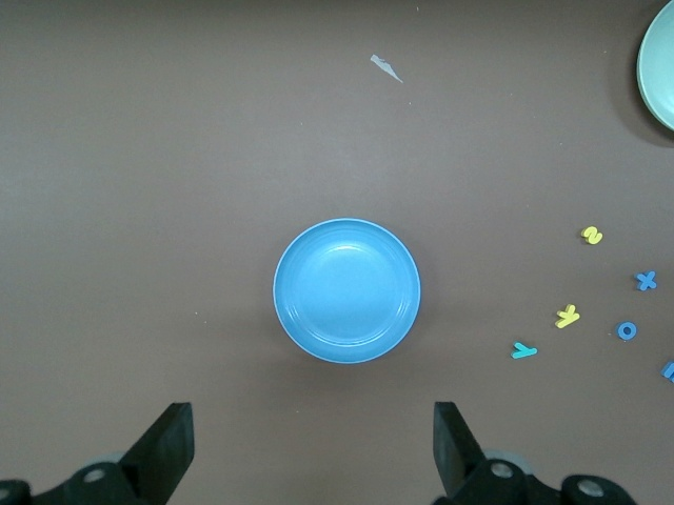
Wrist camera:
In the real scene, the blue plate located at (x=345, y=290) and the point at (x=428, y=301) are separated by 0.12 metres, point to point.
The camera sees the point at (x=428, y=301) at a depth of 0.57 metres.
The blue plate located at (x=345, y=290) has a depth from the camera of 0.57 metres.
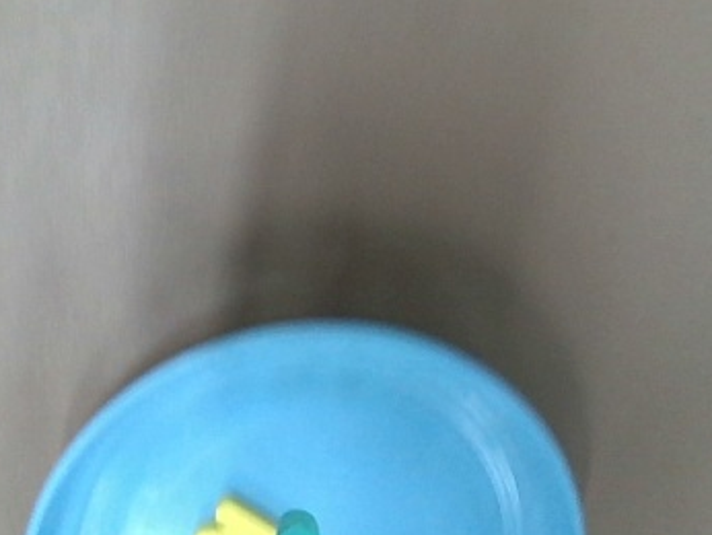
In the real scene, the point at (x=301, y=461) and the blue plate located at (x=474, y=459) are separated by 0.06 metres, point to point.
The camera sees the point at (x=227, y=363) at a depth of 0.26 metres.
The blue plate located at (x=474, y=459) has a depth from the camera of 0.28 metres.
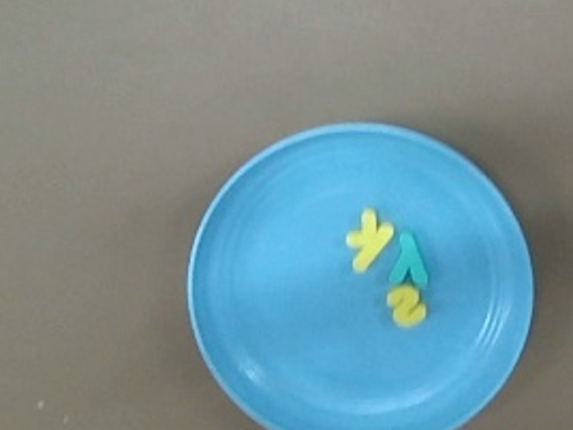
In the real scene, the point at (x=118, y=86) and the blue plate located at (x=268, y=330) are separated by 0.17 metres, point to point.
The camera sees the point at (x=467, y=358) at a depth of 0.49 metres.
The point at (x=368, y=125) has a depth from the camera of 0.48 metres.
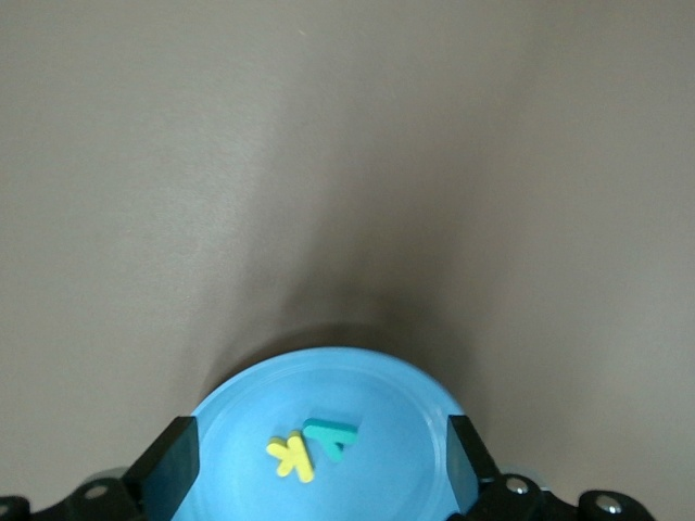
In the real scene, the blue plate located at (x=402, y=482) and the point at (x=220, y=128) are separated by 0.25 metres, point to point.
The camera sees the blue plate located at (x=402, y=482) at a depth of 0.28 metres.
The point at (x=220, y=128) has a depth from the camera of 0.24 metres.
